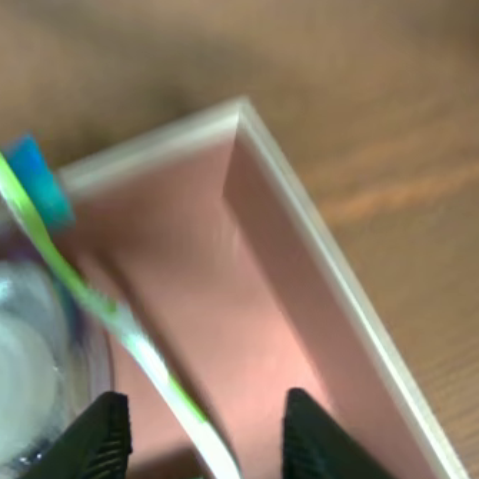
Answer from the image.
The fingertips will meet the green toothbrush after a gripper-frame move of 0.4 cm right, 11.3 cm down and 9.4 cm forward.
